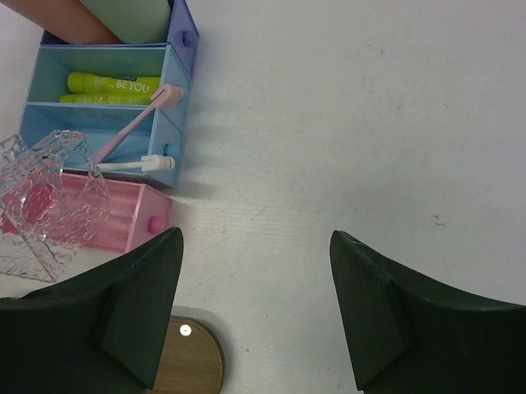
**Tell me which way, left or right, the TCP should go for the teal bin at <49, 123>.**
Left.

**Say whether the yellow-green toothpaste tubes at <113, 84> is less than 200 millimeters from the pincer tips. True or false?**
False.

**Which side would I find the dark wooden tray at <193, 361> on relative to my fingers, left or right?**
Left.

**Quick one: fingertip distance to the white toothbrush at <136, 164>? In millimeters, please.**
225 millimeters.

**how far is the pink toothbrush at <123, 131> away from the gripper tips
In millimeters, please.**
273 millimeters.

